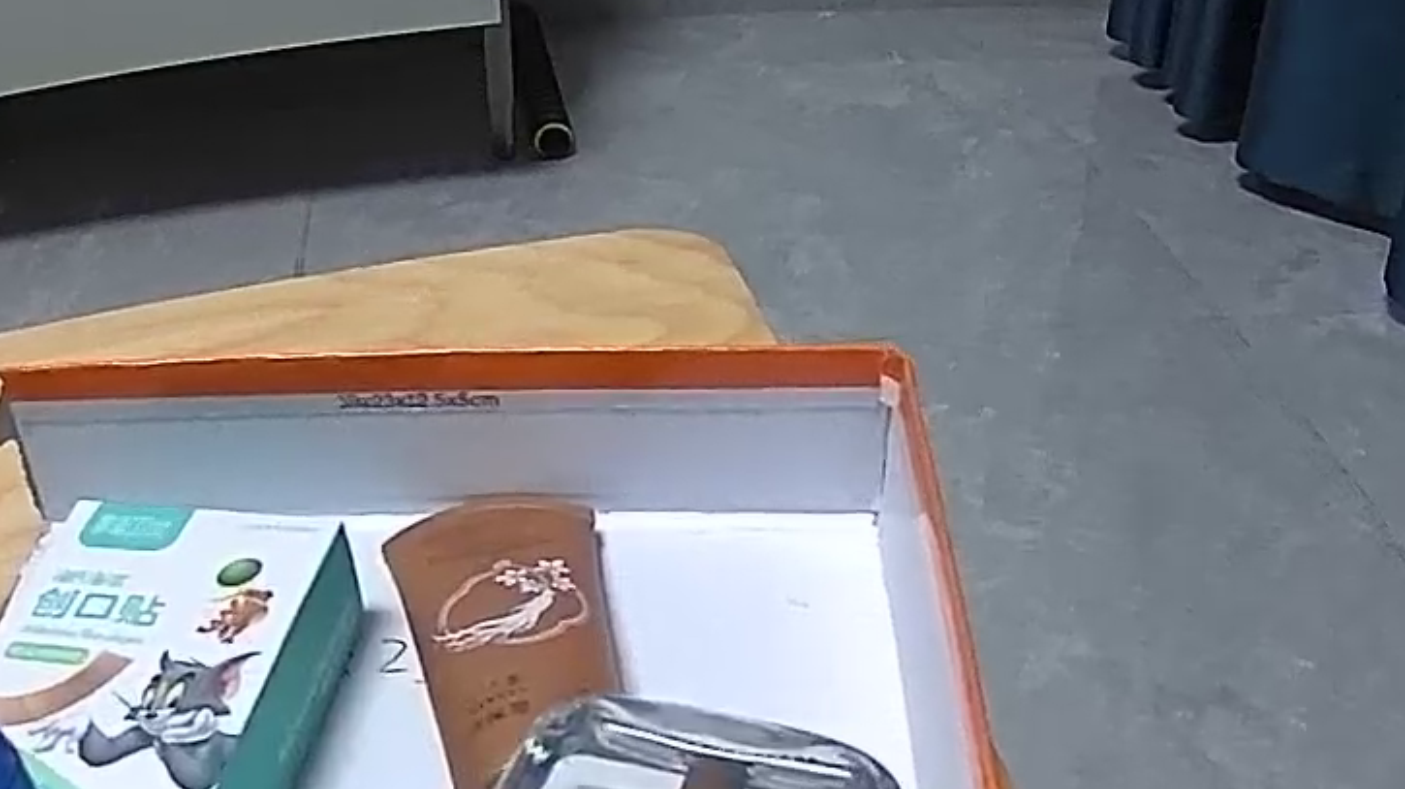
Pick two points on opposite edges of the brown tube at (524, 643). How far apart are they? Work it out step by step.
Actual size ≈ 3.9 cm
Endpoints: (423, 674), (607, 619)
Size in the image = √((607 - 423)² + (674 - 619)²) = 192 px
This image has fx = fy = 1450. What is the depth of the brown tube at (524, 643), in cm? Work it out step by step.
Distance = focal length · actual size / size in the image = 1450 · 3.9 / 192 = 29.5 cm
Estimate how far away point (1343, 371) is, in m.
1.094
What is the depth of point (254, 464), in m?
0.346
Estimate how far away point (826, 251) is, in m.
1.228
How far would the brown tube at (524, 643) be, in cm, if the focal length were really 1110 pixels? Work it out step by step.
Distance = focal length · actual size / size in the image = 1110 · 3.9 / 192 = 22.5 cm
